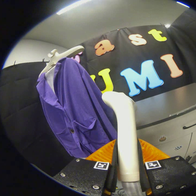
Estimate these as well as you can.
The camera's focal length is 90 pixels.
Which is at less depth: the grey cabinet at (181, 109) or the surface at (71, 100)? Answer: Pretty sure it's the grey cabinet at (181, 109).
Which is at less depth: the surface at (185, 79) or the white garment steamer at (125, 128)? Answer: Pretty sure it's the white garment steamer at (125, 128).
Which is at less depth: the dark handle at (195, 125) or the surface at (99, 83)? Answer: Pretty sure it's the dark handle at (195, 125).
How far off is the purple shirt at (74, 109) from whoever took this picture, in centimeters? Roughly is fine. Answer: About 38 cm from the camera.
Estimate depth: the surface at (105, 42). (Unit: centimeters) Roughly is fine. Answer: Around 87 cm.
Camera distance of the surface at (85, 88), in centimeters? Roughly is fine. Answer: It's about 38 cm away.
